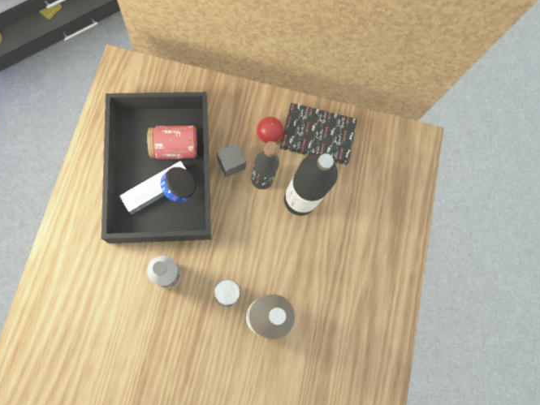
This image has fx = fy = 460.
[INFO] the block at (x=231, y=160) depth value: 1.17 metres
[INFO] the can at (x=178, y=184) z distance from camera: 1.11 metres
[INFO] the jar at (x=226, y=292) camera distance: 1.03 metres
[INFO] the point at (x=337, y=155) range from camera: 1.24 metres
